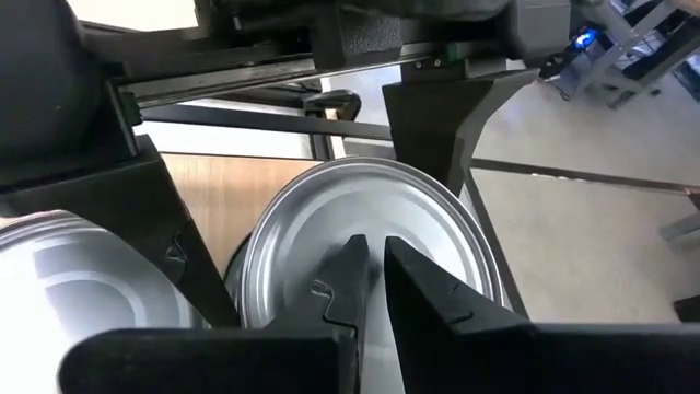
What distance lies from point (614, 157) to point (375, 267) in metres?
3.132

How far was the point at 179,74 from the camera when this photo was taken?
86mm

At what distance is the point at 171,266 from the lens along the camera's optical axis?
94 mm

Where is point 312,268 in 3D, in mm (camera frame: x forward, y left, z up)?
(120, 12, -24)

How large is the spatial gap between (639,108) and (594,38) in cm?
114.8

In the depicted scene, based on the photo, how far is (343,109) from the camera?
46.2cm

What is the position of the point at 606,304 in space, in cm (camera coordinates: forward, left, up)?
(174.9, -128.0, -53.0)

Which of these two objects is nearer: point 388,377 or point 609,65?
point 388,377

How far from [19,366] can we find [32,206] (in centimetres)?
9.3

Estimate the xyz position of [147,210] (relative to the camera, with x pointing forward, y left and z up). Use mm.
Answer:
(78, 45, -3)

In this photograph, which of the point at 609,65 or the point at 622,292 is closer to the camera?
the point at 622,292

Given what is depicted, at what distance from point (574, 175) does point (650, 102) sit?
192.5cm

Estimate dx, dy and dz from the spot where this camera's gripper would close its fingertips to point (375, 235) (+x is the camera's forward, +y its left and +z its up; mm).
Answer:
(18, 1, 5)

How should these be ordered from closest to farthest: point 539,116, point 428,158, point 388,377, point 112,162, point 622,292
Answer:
point 112,162
point 388,377
point 428,158
point 622,292
point 539,116

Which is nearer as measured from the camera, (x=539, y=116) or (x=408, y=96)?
(x=408, y=96)

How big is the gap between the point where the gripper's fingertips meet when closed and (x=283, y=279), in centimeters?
3.4

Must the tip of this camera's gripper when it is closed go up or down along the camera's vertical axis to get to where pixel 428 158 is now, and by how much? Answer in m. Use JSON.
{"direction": "up", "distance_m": 0.035}

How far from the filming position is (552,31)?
0.127m

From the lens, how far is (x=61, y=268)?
0.413 feet

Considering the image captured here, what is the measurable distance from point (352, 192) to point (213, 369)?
0.092 meters

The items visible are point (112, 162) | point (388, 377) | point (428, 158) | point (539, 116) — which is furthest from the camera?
point (539, 116)

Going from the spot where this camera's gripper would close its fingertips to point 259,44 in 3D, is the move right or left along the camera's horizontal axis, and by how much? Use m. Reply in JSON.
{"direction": "left", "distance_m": 0.034}

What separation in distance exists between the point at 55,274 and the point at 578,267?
2.157 m

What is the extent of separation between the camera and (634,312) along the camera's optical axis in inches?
70.76

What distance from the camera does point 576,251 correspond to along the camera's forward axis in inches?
74.49

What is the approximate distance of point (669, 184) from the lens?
2.658m

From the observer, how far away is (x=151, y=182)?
76 millimetres
